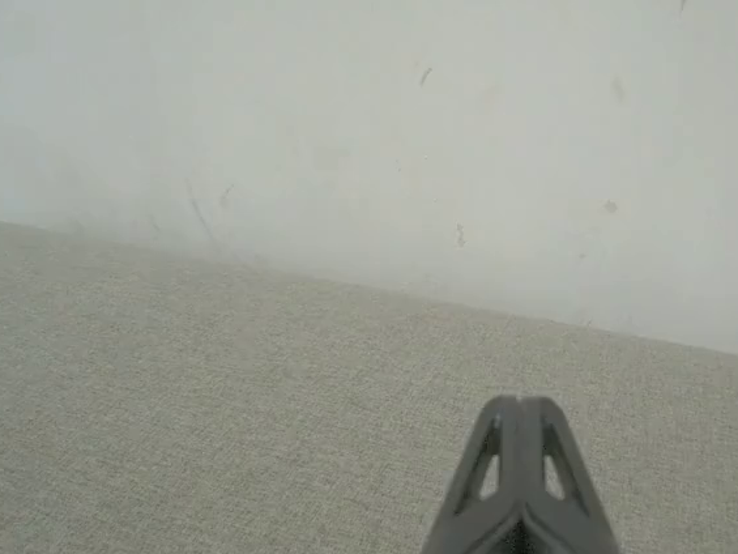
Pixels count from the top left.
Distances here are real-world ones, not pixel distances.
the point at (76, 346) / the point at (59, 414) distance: 65 mm
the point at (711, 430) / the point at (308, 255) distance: 425 mm
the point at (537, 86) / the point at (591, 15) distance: 62 mm
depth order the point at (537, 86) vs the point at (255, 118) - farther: the point at (255, 118)
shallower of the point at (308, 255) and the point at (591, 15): the point at (591, 15)
